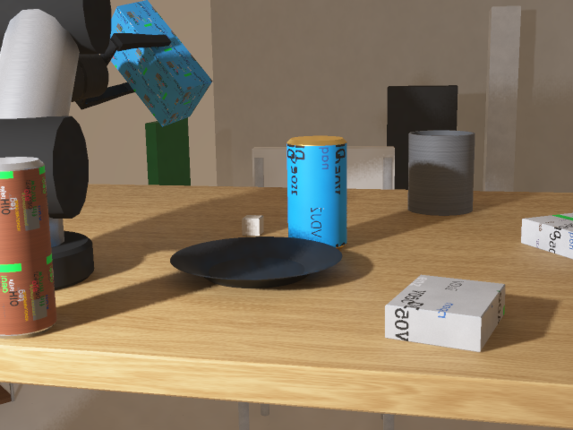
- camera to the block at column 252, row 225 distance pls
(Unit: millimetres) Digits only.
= 897
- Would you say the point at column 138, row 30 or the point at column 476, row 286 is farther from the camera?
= point at column 138, row 30
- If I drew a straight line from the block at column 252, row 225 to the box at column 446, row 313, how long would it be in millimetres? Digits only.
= 400
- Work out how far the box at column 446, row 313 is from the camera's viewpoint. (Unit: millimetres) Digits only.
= 533
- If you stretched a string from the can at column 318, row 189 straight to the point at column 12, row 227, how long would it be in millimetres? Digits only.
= 344
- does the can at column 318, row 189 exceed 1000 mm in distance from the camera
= no
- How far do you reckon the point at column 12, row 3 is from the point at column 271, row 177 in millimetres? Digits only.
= 1500
